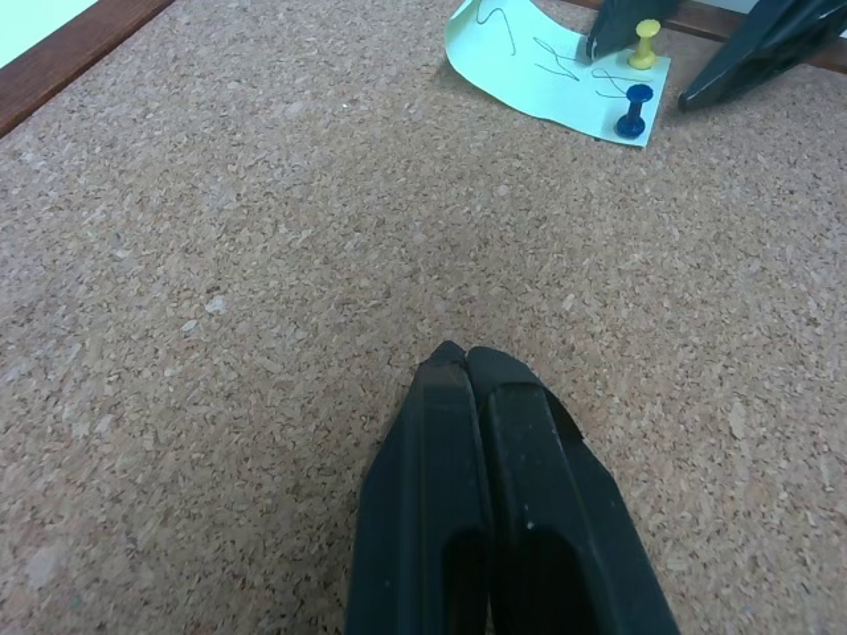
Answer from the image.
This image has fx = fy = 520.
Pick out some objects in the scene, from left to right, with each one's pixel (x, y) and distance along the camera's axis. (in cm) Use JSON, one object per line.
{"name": "light green paper note", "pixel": [511, 50], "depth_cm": 16.6}
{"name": "blue push pin", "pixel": [630, 125], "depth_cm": 14.5}
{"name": "yellow push pin", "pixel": [643, 57], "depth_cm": 16.2}

